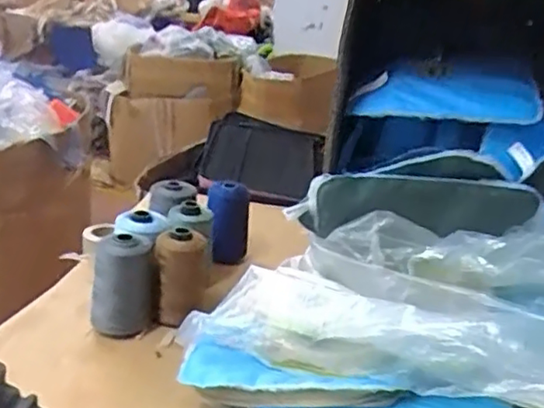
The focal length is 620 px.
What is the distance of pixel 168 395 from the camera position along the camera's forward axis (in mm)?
658

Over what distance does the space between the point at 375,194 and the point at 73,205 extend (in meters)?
1.294

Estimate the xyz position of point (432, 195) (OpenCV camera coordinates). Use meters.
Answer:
(0.157, -0.008, 0.600)

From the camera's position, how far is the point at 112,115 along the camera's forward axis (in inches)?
106.38

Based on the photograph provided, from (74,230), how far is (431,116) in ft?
4.116

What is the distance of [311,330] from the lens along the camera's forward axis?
505 millimetres

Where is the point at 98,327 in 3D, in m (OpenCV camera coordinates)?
(-0.200, 0.143, 0.729)

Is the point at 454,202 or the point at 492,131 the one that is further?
the point at 492,131

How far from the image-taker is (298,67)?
2.827 meters

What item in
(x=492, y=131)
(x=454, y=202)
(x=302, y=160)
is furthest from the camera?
(x=302, y=160)

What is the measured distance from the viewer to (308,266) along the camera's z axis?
0.673 meters

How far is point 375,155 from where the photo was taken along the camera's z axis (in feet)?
2.403

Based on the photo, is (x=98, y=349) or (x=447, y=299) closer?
(x=447, y=299)

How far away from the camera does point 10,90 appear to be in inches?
62.78

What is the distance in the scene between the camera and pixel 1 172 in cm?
157.2

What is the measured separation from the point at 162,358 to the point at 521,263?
0.407m

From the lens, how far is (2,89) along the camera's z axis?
5.198ft

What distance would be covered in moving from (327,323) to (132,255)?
0.295 m

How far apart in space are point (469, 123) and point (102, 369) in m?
0.484

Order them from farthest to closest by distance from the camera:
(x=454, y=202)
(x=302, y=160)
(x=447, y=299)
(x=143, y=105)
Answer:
(x=143, y=105) > (x=302, y=160) > (x=454, y=202) > (x=447, y=299)

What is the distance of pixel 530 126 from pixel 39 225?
4.404 feet

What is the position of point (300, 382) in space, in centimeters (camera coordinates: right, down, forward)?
(2.6, 15.9, 55.1)

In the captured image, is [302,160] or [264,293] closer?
[264,293]
